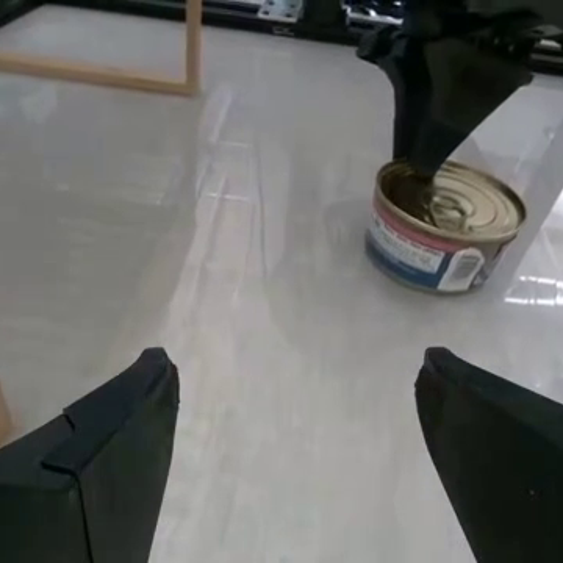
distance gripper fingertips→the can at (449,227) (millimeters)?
About 182 mm.
